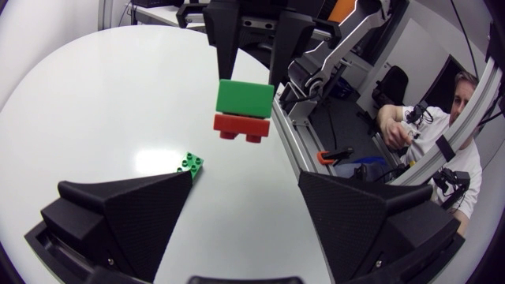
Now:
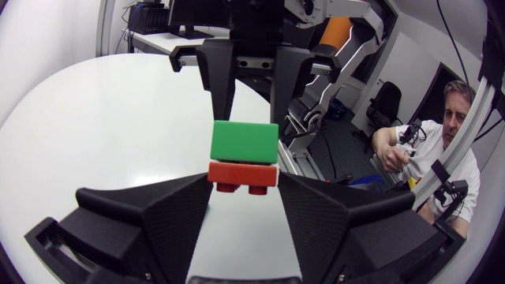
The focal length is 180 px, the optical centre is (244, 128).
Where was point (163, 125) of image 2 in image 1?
[163, 89]
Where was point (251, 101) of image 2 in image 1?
[252, 68]
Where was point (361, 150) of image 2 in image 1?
[365, 131]
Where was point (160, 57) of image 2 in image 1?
[164, 28]
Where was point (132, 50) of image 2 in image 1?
[135, 23]
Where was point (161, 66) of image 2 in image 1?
[165, 37]
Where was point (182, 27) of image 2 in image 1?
[187, 0]
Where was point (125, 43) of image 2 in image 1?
[128, 18]
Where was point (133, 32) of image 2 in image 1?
[136, 6]
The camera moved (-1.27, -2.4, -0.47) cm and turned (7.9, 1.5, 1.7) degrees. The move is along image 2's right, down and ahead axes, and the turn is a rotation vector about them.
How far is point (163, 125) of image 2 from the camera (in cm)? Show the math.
Same point in image 1: (163, 89)
Lens distortion: too large to triangulate
Depth by eye ≈ 40.0 cm
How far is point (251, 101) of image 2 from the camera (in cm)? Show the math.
Same point in image 1: (252, 68)
Lens distortion: small
With the camera's turn undone = (252, 68) rotated by (-7.9, -1.5, -1.7) degrees = (246, 94)
Parallax in y = 94 - 101 = -7 px, too small to triangulate
Depth by eye ≈ 63.6 cm
